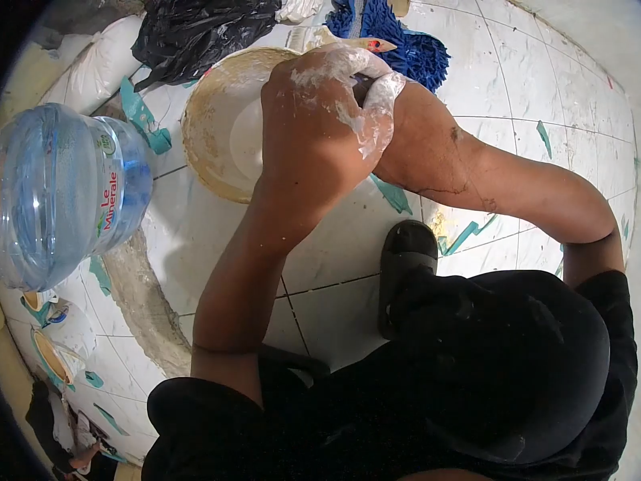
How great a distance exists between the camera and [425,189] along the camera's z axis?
0.160 m

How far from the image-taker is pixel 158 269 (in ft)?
1.455

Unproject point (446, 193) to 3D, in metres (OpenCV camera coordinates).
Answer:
(0.086, -0.033, 0.151)

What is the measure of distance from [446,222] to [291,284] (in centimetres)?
34.0

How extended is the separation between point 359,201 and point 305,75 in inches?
13.77

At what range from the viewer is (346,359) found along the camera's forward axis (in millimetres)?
523

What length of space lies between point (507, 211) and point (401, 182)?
0.087 m

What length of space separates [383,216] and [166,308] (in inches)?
19.99

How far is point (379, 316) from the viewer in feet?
1.627

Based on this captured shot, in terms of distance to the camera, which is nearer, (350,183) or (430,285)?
(350,183)

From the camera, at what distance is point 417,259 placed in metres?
0.425

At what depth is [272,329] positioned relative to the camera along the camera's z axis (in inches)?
19.60

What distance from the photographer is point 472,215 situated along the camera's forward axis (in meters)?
0.464

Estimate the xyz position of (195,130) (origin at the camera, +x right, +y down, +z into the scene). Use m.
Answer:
(-0.150, -0.127, 0.242)

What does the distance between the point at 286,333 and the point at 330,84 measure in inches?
19.42

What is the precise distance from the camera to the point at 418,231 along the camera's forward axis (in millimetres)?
433

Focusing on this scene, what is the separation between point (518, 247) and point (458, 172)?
0.573 meters

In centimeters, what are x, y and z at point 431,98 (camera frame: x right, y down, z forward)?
(7.5, -10.0, 13.8)

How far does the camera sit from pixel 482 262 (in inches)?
19.46
